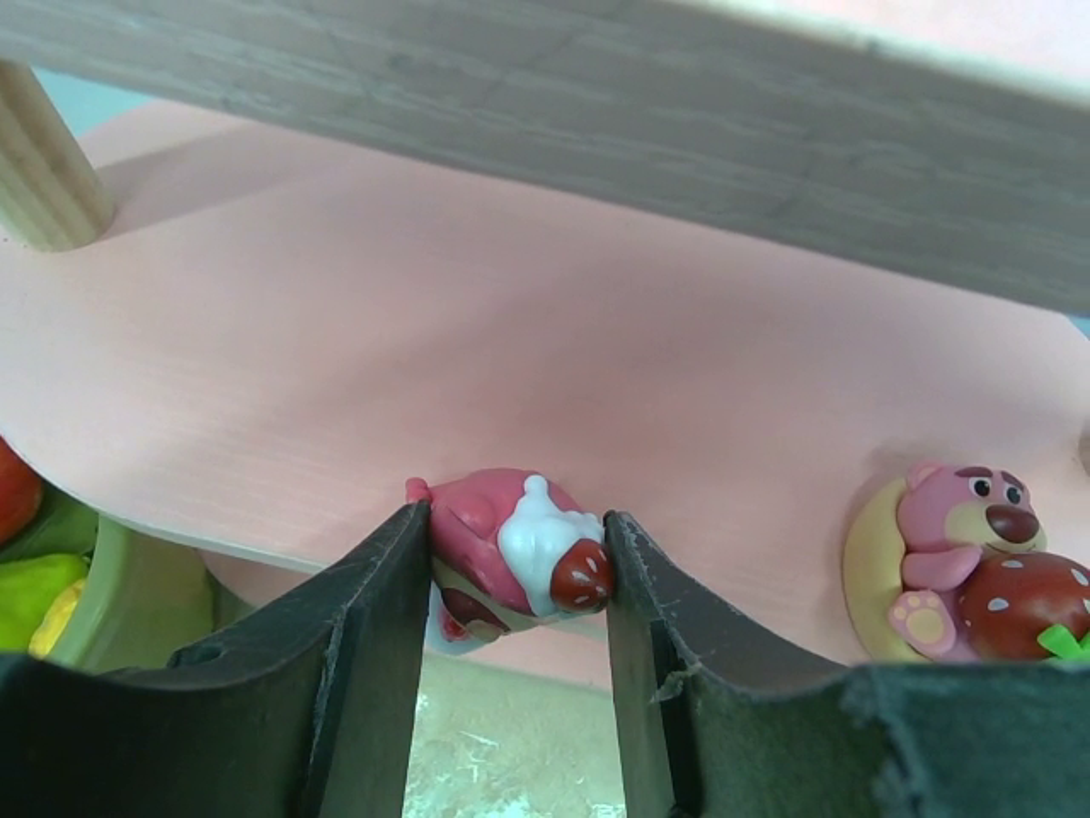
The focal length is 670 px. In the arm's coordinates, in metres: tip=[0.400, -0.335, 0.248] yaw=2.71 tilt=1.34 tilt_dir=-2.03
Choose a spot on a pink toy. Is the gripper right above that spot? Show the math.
Pink toy: at (520, 561)
Spot straight below the gripper: (519, 524)
Error right in the image ≈ -0.001 m
Error up in the image ≈ -0.016 m
Image right, in the arm's axes = (cos(yaw), sin(yaw)) = (cos(2.71), sin(2.71)) = (-0.908, 0.418)
Image up, in the arm's axes = (-sin(yaw), cos(yaw)) = (-0.418, -0.908)
Move = error right × image right + error up × image up = -0.001 × (-0.908, 0.418) + (-0.016) × (-0.418, -0.908) = (0.008, 0.014) m
Goal = tip + move = (0.400, -0.335) + (0.008, 0.014) = (0.408, -0.321) m
Distance to move = √(0.008² + 0.014²) = 0.016 m
Lined up (within 0.02 m)? 0.016 < 0.02, so yes
